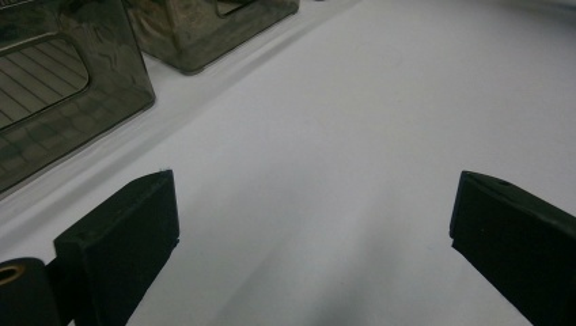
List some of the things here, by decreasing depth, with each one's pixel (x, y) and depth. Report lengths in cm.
- transparent gray plastic bin: [186, 35]; 20.2 cm
- transparent gray plastic bin: [71, 71]; 15.6 cm

